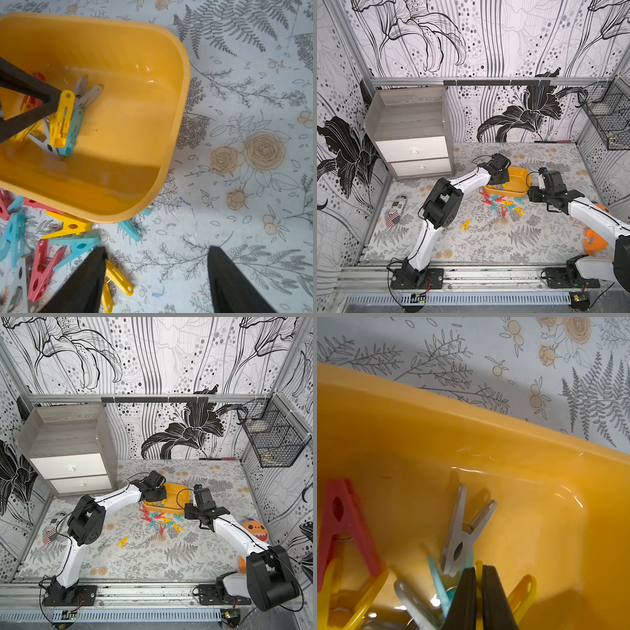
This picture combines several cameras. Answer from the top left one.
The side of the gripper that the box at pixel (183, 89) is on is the right.
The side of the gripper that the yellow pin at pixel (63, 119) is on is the left.
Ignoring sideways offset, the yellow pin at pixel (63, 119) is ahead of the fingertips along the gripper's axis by 13.8 cm.
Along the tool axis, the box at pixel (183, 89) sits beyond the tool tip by 8.5 cm.
